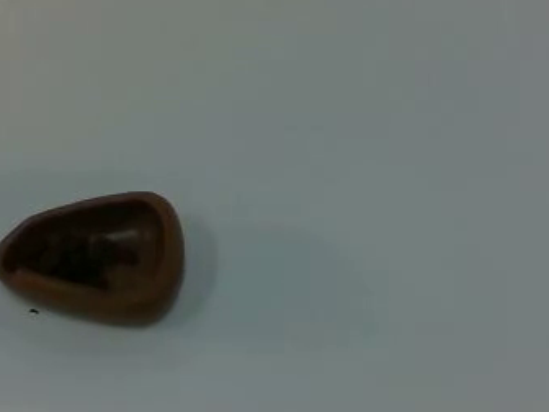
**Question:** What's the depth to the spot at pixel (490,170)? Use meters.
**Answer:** 0.549 m.

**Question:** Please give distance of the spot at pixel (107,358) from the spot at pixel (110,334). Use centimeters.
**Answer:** 1.4 cm.

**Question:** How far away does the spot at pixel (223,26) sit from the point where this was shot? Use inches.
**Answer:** 25.4 in.

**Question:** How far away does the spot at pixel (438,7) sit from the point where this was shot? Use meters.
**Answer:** 0.654 m.

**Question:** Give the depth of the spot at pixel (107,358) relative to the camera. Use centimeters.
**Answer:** 46.4 cm.

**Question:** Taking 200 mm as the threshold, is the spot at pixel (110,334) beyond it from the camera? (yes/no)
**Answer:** Yes.

